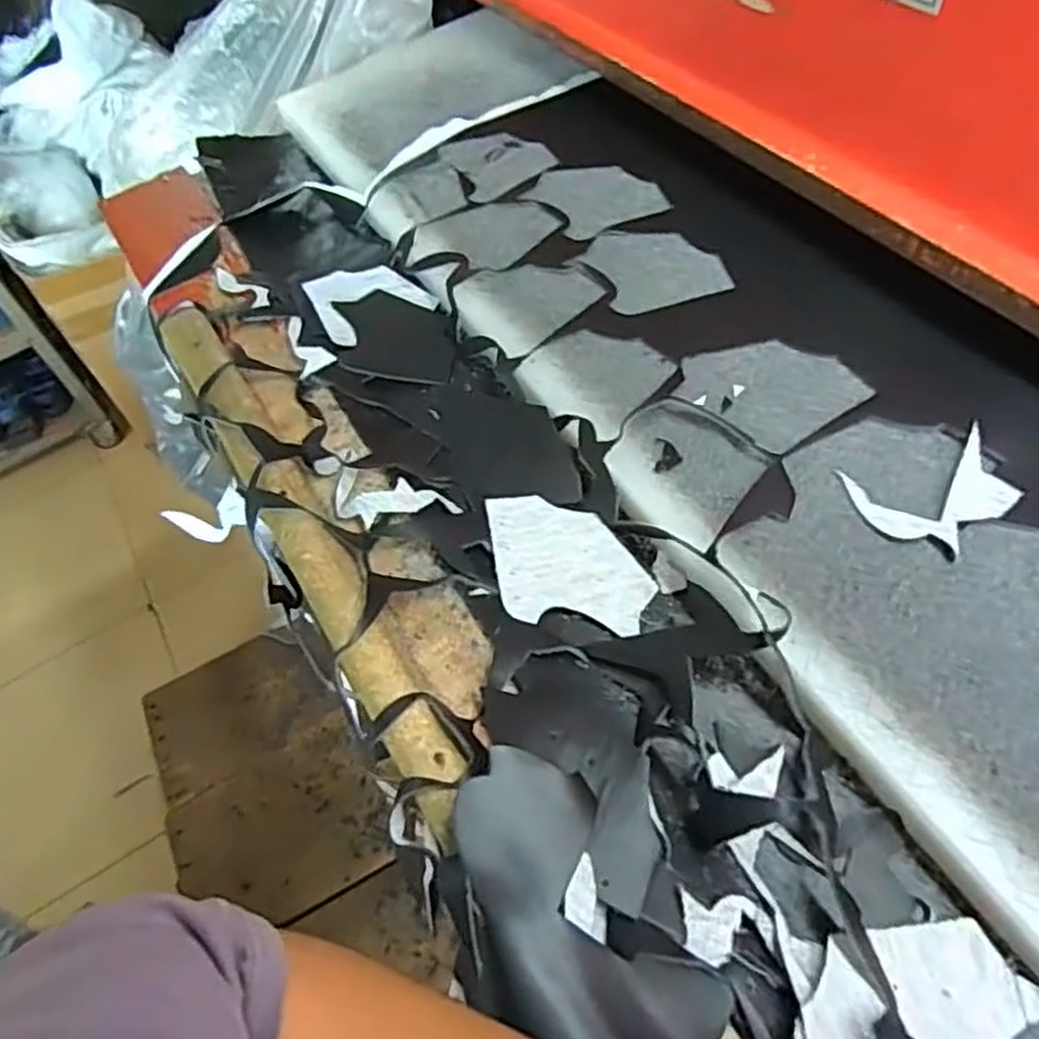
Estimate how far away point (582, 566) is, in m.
0.550
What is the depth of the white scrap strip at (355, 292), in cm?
75.0
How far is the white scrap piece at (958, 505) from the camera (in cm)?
50.4
